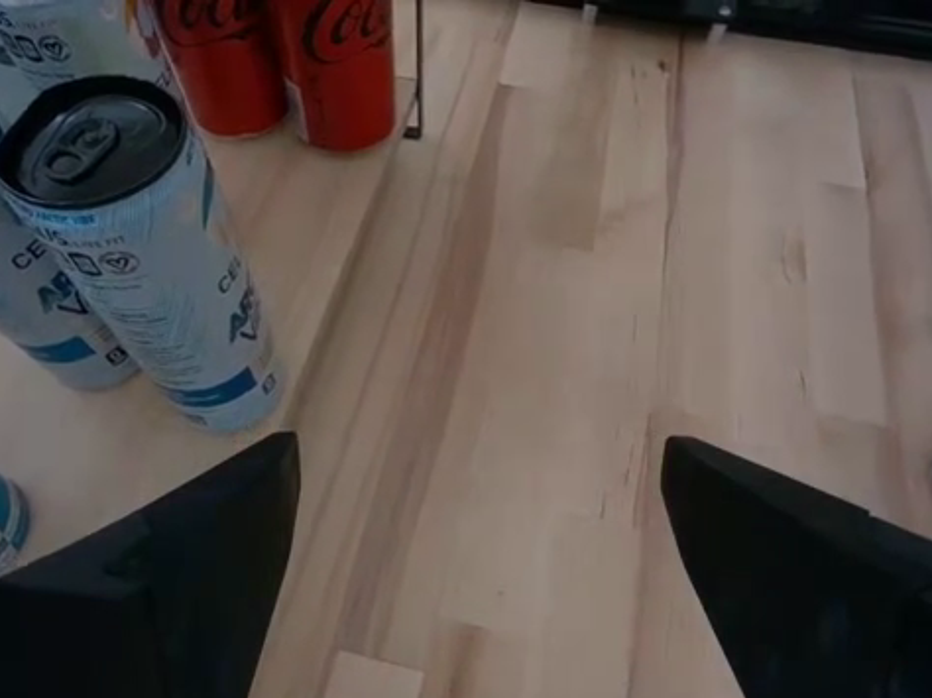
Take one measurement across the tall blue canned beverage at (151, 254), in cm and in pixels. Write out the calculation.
Real size ≈ 5.1 cm
Opposite edges: (84, 292), (227, 214)
Size in the image = √((227 - 84)² + (292 - 214)²) = 163 px
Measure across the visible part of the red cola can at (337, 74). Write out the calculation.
Real size ≈ 6.1 cm
Opposite edges: (285, 77), (391, 71)
Size in the image = √((391 - 285)² + (77 - 71)²) = 106 px
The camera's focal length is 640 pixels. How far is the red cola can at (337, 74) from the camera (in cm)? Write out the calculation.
Depth = focal length · real size / size in the image = 640 · 6.1 / 106 = 36.8 cm
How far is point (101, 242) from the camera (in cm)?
18.1
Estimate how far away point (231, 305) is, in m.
0.235
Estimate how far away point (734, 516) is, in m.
0.087
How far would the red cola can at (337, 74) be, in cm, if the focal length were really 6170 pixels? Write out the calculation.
Depth = focal length · real size / size in the image = 6170 · 6.1 / 106 = 355.1 cm
